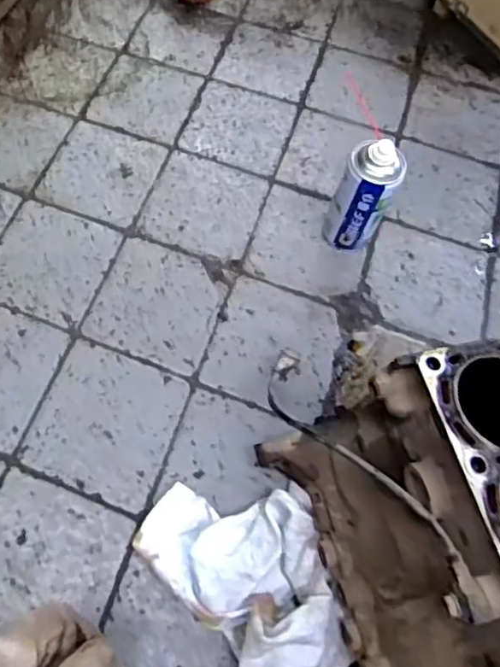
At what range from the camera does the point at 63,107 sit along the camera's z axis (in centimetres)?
88.4

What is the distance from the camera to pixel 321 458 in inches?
26.22

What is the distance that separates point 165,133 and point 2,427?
1.505 feet

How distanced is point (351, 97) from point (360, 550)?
64.6cm

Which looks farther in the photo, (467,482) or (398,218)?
(398,218)

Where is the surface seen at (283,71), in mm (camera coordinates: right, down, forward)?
(56, -427, 962)

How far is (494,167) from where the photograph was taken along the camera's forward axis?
934 mm

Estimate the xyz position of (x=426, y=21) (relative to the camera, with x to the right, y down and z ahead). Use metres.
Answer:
(0.317, -0.553, 1.051)

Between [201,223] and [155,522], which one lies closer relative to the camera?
[155,522]

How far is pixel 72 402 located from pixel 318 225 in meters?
0.391

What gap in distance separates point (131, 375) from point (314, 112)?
1.619 feet

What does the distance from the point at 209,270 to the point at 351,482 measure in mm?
308

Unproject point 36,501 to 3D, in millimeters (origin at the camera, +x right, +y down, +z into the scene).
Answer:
(-228, 170, 694)

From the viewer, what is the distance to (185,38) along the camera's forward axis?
3.172ft

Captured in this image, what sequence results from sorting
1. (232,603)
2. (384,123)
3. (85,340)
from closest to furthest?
(232,603)
(85,340)
(384,123)

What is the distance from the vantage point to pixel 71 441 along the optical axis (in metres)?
0.717

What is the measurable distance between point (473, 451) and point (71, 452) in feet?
1.364

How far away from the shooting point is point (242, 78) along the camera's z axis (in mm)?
945

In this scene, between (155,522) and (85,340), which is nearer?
(155,522)

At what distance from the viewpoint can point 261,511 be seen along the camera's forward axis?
0.699 m

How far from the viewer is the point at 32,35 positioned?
0.933 m

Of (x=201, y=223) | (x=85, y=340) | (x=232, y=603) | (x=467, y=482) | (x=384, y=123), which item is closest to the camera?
(x=467, y=482)

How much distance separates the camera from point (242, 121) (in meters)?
0.908
